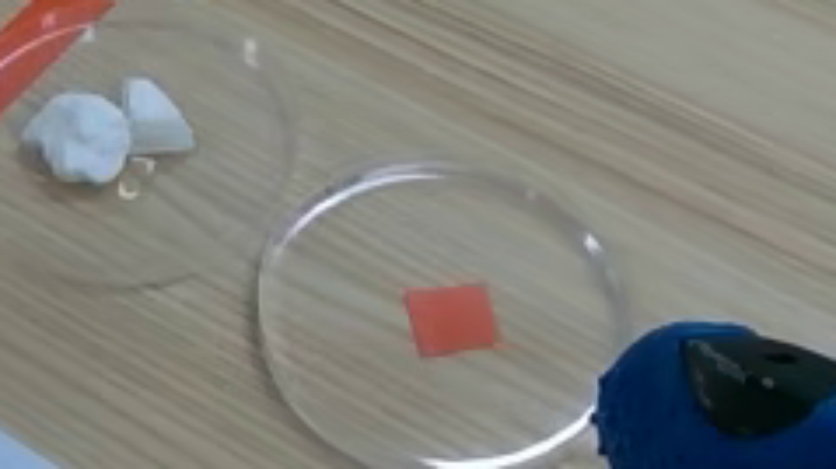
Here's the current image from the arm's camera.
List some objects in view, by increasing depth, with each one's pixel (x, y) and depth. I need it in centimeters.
1. white chalk chunk: [78, 138], 34.9 cm
2. white chalk chunk: [159, 127], 35.7 cm

